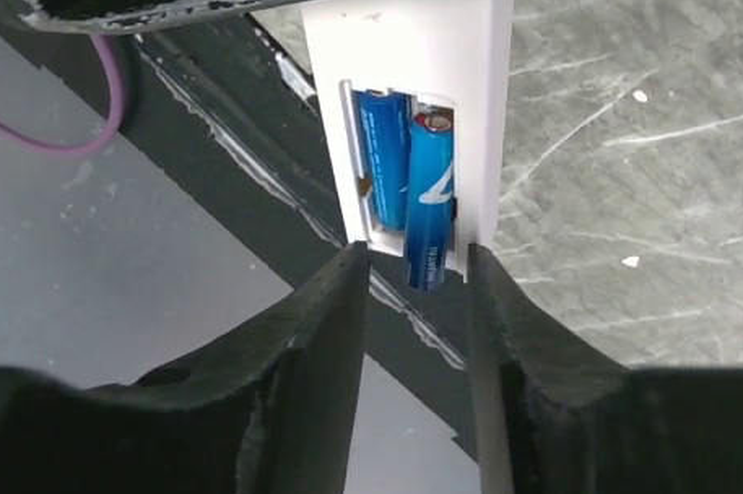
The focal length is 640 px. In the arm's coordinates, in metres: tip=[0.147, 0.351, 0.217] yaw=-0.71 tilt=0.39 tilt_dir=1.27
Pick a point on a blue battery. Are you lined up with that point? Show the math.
Blue battery: at (430, 210)
Spot straight below the gripper: (413, 253)
Error right in the picture ≈ 0.004 m
Error up in the picture ≈ 0.012 m
Picture right, in the arm's axes = (cos(yaw), sin(yaw)) = (cos(-0.71), sin(-0.71)) = (0.758, -0.652)
Picture up, in the arm's axes = (-sin(yaw), cos(yaw)) = (0.652, 0.758)
Move = error right × picture right + error up × picture up = 0.004 × (0.758, -0.652) + 0.012 × (0.652, 0.758) = (0.011, 0.006) m
New position = tip + move = (0.147, 0.351) + (0.011, 0.006) = (0.158, 0.357) m
Distance to move = √(0.011² + 0.006²) = 0.013 m
Lined up (within 0.02 m)? 0.013 < 0.02, so yes
